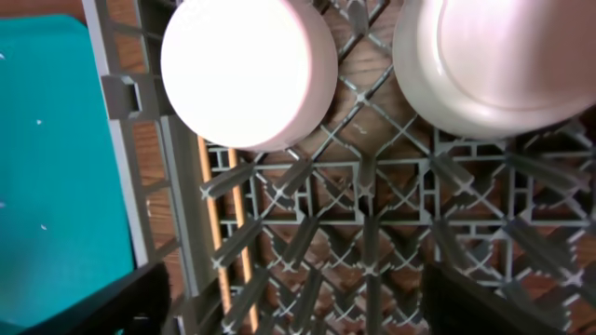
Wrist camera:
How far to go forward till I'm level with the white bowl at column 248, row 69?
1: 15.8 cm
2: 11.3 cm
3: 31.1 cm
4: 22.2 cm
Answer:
2: 11.3 cm
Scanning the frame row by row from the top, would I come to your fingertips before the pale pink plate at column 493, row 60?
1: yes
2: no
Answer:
2: no
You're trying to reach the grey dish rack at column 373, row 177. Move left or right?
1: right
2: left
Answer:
1: right
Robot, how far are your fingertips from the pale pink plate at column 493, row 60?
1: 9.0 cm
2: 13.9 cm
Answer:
2: 13.9 cm
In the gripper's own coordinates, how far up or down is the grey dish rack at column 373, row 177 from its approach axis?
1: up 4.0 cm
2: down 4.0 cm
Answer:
2: down 4.0 cm
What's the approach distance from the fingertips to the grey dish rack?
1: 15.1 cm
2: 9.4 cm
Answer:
1: 15.1 cm
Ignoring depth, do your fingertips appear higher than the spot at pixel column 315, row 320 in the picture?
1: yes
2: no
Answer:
1: yes
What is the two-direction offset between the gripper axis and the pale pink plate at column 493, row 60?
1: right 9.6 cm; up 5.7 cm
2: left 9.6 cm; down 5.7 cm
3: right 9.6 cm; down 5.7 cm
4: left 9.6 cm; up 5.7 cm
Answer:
1: right 9.6 cm; up 5.7 cm
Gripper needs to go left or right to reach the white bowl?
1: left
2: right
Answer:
1: left
